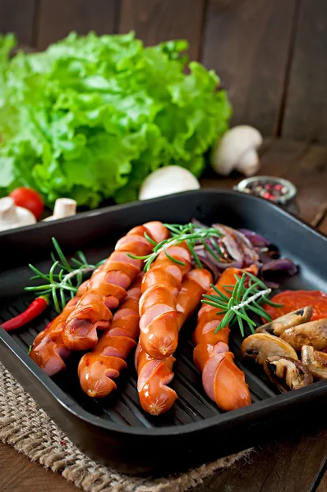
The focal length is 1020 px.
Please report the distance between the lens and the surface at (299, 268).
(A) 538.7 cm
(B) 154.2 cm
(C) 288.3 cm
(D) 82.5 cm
(D)
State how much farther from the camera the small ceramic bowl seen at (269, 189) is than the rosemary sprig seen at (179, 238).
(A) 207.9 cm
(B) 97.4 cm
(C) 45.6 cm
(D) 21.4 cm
(D)
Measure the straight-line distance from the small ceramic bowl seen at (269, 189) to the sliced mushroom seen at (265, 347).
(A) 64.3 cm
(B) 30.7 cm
(B)
